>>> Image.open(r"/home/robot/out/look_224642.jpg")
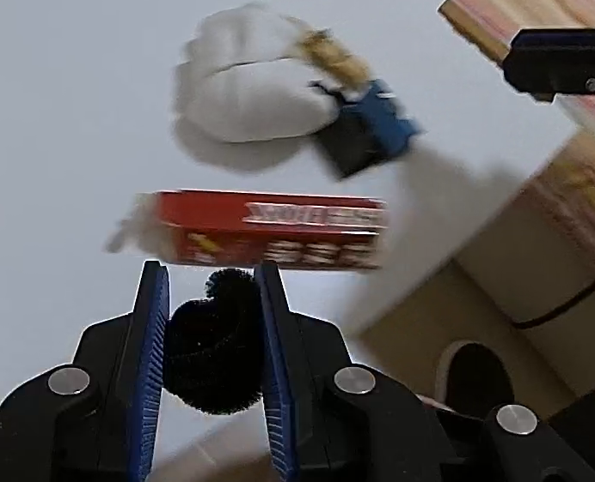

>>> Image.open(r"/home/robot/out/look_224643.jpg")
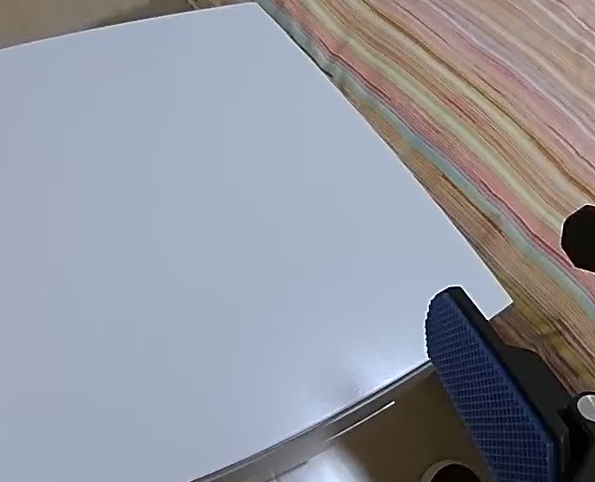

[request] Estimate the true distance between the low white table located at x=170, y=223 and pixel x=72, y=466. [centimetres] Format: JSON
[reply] {"answer_cm": 17}
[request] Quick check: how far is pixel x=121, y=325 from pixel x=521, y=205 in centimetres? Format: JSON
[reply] {"answer_cm": 46}
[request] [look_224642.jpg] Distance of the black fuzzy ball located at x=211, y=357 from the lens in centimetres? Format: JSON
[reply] {"answer_cm": 11}
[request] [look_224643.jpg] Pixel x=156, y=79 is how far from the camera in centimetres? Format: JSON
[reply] {"answer_cm": 41}
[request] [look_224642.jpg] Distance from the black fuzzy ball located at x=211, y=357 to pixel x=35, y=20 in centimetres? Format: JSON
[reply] {"answer_cm": 20}
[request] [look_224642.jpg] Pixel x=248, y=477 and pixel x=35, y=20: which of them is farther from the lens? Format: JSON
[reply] {"answer": "pixel x=248, y=477"}
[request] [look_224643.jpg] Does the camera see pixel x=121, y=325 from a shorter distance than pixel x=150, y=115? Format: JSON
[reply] {"answer": true}
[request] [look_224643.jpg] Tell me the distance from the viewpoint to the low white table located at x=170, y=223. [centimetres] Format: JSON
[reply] {"answer_cm": 34}
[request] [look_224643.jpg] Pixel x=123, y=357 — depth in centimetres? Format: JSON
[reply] {"answer_cm": 28}
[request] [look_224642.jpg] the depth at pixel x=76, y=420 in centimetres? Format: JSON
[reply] {"answer_cm": 7}
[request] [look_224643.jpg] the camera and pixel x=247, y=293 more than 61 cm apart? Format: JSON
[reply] {"answer": false}
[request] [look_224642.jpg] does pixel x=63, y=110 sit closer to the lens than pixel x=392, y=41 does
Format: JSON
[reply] {"answer": true}
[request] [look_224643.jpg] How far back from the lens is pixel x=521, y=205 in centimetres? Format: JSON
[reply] {"answer_cm": 57}
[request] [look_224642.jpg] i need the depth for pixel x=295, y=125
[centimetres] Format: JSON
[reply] {"answer_cm": 20}
